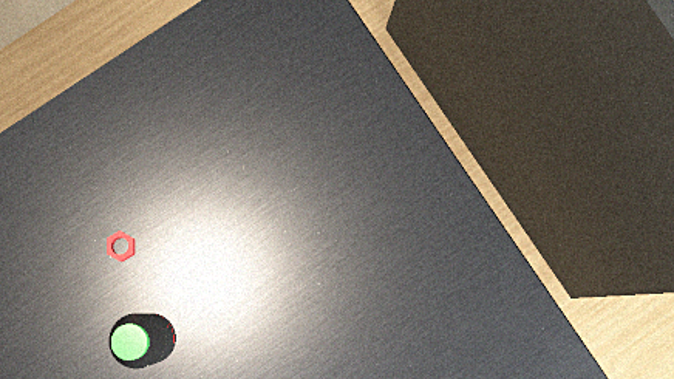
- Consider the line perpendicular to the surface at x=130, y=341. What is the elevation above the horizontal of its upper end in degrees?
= 90
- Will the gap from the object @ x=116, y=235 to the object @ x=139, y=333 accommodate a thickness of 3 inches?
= Nope.
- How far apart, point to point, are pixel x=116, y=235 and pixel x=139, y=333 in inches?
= 6
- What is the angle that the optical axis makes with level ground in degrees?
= 82
